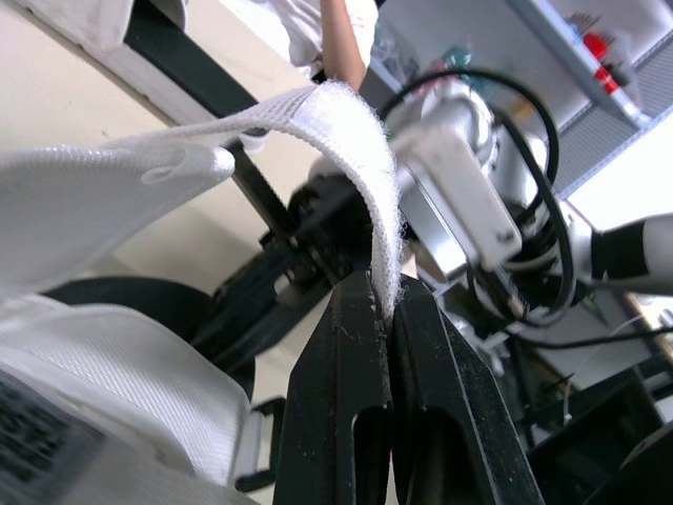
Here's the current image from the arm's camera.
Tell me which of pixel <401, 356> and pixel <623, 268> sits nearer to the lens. Pixel <401, 356> is nearer the lens.
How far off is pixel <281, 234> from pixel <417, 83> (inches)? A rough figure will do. About 4 inches apart.
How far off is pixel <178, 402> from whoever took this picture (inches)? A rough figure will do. About 5 inches.
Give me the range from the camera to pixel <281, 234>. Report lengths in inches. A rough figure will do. Approximately 7 inches.
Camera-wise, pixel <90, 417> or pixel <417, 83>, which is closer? Looks like pixel <90, 417>.
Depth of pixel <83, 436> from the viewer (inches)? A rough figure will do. 4 inches.
